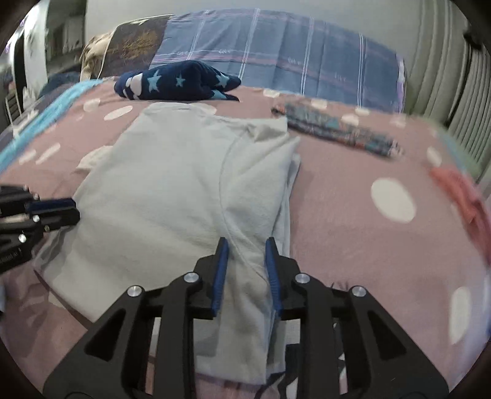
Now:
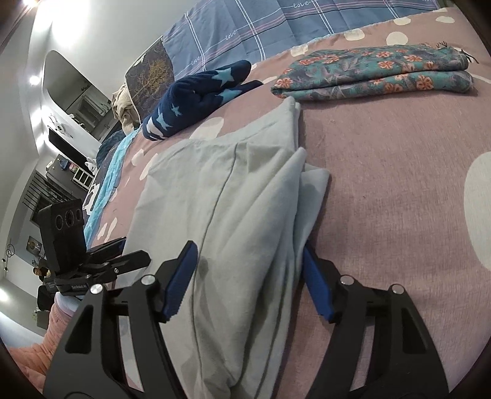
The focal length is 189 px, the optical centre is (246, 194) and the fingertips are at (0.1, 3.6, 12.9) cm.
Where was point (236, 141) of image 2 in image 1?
[242, 122]
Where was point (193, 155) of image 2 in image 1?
[196, 117]
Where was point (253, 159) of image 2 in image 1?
[264, 133]
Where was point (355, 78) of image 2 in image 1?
[323, 126]
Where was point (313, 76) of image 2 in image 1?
[298, 114]
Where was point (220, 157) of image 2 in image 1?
[230, 126]
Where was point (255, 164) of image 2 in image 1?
[264, 137]
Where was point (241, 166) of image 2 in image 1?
[248, 137]
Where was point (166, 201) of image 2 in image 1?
[164, 138]
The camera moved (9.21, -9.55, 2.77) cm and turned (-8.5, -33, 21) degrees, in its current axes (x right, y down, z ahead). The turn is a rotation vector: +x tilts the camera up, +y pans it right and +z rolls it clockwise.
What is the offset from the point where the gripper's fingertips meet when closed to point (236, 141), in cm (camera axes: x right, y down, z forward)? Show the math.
In image 1: (242, 122)
Lens distortion: small
Corrected for the turn = (242, 122) rotated by (8.5, 33, -21) degrees = (324, 61)
Parallax in x = 324 − 236 = 88 px
Pixels from centre = 324 − 246 = 78 px
Depth = (focal length × move right − pixels from centre × move ahead) / parallax = (189 × 9.21 − 78 × 2.77) / 88 = (1740.69 − 216.06) / 88 = 1524.63 / 88 = 17.3 cm
Right of the camera = (x − centre x) × depth / focal length = (236 − 246) × 17.3 / 189 = -0.9 cm
Down from the camera = (y − centre y) × depth / focal length = (141 − 194) × 17.3 / 189 = -4.9 cm
Offset = (right, down, depth) − fingertips = (-0.9, -4.9, 17.3) − (0.1, 3.6, 12.9) = (-1.0, -8.5, 4.4) cm
Between the fingers? no
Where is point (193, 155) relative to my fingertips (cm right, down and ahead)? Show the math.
In image 1: (196, 117)
Lens distortion: small
Corrected for the turn = (196, 117) rotated by (8.5, 33, -21) degrees = (274, 89)
Parallax in x = 274 − 193 = 81 px
Pixels from centre = 274 − 246 = 28 px
Depth = (focal length × move right − pixels from centre × move ahead) / parallax = (189 × 9.21 − 28 × 2.77) / 81 = (1740.69 − 77.56) / 81 = 1663.13 / 81 = 20.5 cm
Right of the camera ≈ -6.0 cm
Down from the camera ≈ -4.4 cm
Offset = (right, down, depth) − fingertips = (-6.0, -4.4, 20.5) − (0.1, 3.6, 12.9) = (-6.1, -8.0, 7.6) cm
Between the fingers? no
